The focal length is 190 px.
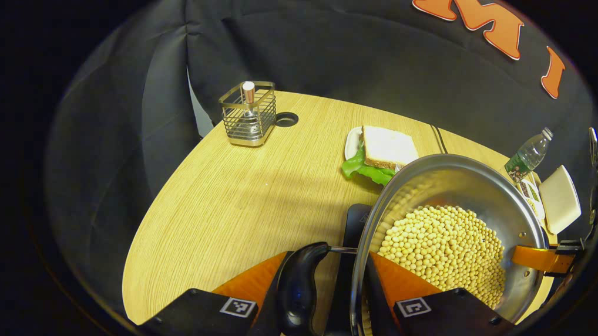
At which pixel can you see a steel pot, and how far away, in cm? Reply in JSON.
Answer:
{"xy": [466, 185], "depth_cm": 16.2}

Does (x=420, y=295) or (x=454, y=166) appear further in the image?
(x=454, y=166)

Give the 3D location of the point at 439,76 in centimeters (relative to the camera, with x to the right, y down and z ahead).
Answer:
(34.2, -27.5, 32.1)

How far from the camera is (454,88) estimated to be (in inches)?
12.54

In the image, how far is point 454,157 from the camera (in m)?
0.15

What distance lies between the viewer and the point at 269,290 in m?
0.09

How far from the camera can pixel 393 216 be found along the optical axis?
17.1 centimetres

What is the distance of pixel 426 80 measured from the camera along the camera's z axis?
13.82 inches

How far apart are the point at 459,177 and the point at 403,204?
3.26 inches

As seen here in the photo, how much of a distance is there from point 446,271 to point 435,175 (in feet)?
0.41

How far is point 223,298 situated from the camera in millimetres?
67

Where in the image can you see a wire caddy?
(247, 116)

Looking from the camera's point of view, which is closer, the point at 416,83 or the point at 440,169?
the point at 440,169

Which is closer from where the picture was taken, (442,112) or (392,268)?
(392,268)

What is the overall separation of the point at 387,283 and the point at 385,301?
0.72 inches

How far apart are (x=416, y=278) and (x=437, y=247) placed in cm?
10.4

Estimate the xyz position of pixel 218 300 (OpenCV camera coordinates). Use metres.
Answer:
(-0.043, 0.073, 0.064)

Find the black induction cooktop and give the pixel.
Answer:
(355, 226)

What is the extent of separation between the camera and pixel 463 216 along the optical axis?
16.6 centimetres

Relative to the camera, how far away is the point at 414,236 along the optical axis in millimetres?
160

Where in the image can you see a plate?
(353, 142)
